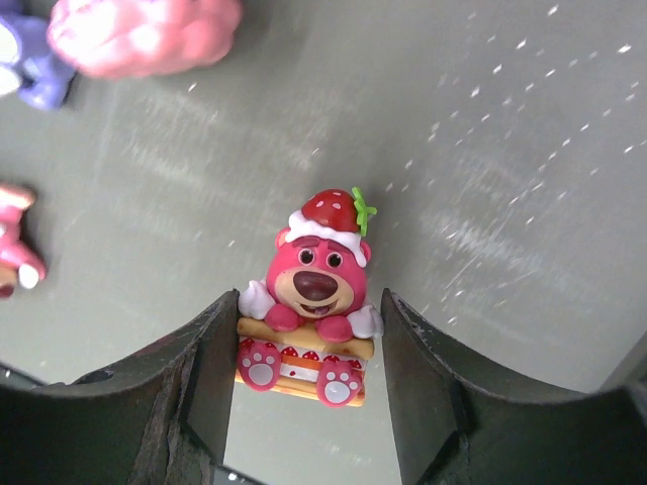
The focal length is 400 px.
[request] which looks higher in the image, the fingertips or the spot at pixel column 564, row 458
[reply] The fingertips.
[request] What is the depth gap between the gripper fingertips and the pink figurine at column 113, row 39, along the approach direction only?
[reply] About 47 mm.
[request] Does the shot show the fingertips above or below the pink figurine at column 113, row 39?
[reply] Below.
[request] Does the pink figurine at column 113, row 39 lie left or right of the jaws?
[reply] Left.
